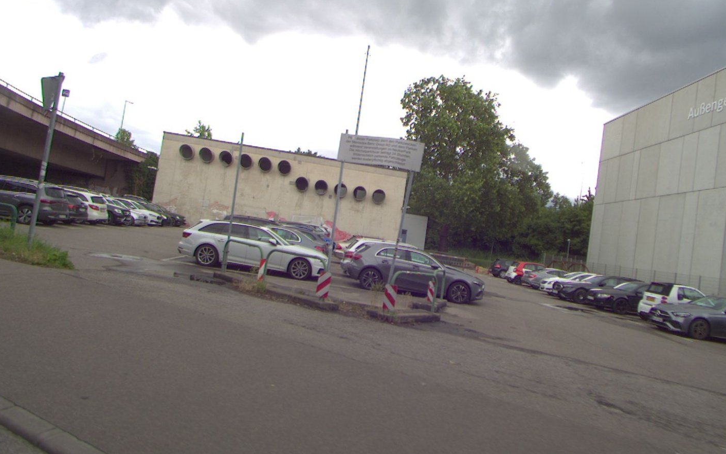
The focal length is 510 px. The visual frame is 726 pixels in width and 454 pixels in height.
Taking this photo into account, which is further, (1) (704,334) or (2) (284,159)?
(2) (284,159)

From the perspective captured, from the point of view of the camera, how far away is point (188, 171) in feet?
128

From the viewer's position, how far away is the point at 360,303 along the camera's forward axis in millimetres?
12206

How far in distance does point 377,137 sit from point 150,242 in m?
13.4

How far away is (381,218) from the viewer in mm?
39819

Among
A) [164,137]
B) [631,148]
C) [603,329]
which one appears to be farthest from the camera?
[631,148]

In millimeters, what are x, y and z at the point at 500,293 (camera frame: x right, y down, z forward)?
(6030, 2796, 22226)

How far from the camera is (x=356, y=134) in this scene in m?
10.6

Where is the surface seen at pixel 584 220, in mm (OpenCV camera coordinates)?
(31464, -927, 71677)

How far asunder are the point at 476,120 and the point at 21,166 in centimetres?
5011

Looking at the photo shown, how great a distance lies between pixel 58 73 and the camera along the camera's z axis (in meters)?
8.86

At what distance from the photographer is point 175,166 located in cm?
3904

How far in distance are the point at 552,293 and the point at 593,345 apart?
45.1 feet

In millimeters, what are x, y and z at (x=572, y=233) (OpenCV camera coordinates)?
(29609, 784, 71585)

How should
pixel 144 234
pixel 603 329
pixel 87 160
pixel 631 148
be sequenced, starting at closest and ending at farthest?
pixel 603 329, pixel 144 234, pixel 631 148, pixel 87 160

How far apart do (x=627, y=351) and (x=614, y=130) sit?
4470 cm

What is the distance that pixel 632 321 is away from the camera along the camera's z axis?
1841 cm

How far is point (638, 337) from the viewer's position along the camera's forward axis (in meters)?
14.1

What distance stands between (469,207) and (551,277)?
16.8 meters

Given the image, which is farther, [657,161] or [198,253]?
[657,161]

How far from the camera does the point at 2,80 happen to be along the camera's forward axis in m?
35.1

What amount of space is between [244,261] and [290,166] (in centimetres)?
2471

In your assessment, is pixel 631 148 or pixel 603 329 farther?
pixel 631 148
